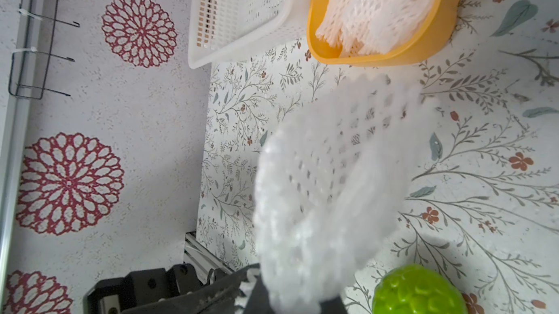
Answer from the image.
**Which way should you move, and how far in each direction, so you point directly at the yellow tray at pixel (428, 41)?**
Right: 12.0 cm, up: 4.7 cm

